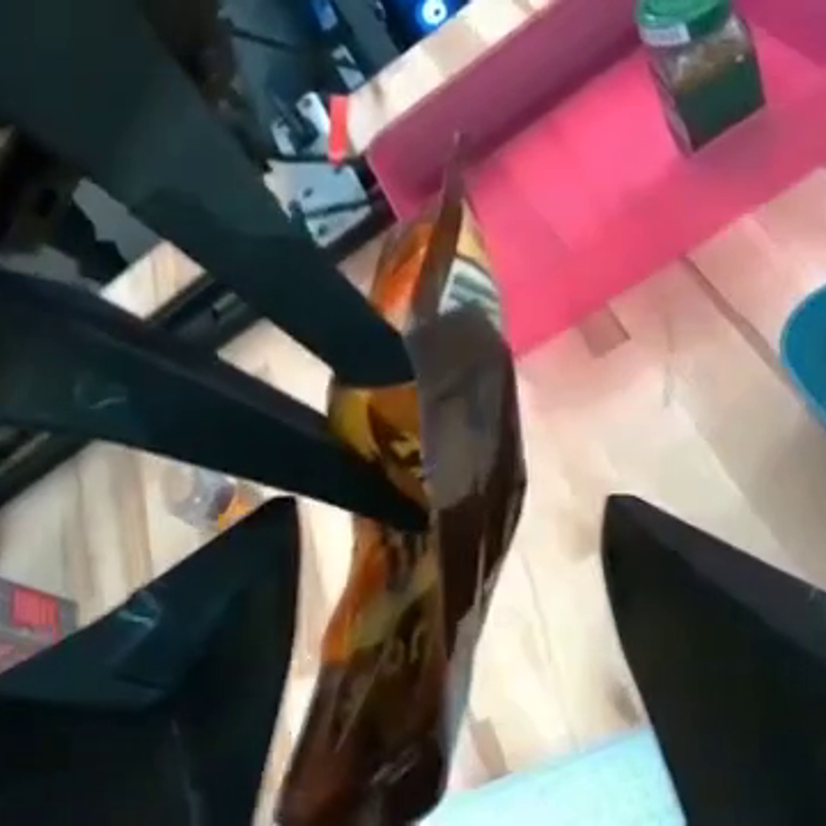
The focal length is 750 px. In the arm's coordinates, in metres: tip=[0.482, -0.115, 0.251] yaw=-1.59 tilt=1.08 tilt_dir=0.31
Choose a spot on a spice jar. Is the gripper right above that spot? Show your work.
Spice jar: pixel (694, 33)
Spot straight below the gripper: (470, 537)
Gap right in the picture ≈ 0.068 m
Gap up in the picture ≈ 0.300 m
Picture right, in the arm's axes = (cos(yaw), sin(yaw)) = (cos(-1.59), sin(-1.59)) = (-0.019, -1.000)
Picture up, in the arm's axes = (-sin(yaw), cos(yaw)) = (1.000, -0.019)
Move = gap right * picture right + gap up * picture up = 0.068 * (-0.019, -1.000) + 0.300 * (1.000, -0.019) = (0.299, -0.074) m
Goal = tip + move = (0.482, -0.115) + (0.299, -0.074) = (0.781, -0.189) m
Length of the move = sqrt(0.299^2 + (-0.074)^2) = 0.308 m
Lined up (within 0.02 m)? 0.308 >= 0.02, so no
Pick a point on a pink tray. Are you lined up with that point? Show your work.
Pink tray: pixel (556, 216)
Spot straight below the gripper: (470, 537)
Gap right in the picture ≈ -0.035 m, ignoring height (the point only appears right of the landing spot because of the viewpoint)
Gap up in the picture ≈ 0.328 m
Picture right, in the arm's axes = (cos(yaw), sin(yaw)) = (cos(-1.59), sin(-1.59)) = (-0.019, -1.000)
Picture up, in the arm's axes = (-sin(yaw), cos(yaw)) = (1.000, -0.019)
Move = gap right * picture right + gap up * picture up = -0.035 * (-0.019, -1.000) + 0.328 * (1.000, -0.019) = (0.329, 0.029) m
Goal = tip + move = (0.482, -0.115) + (0.329, 0.029) = (0.811, -0.086) m
Length of the move = sqrt(0.329^2 + 0.029^2) = 0.330 m
Lined up (within 0.02 m)? 0.330 >= 0.02, so no
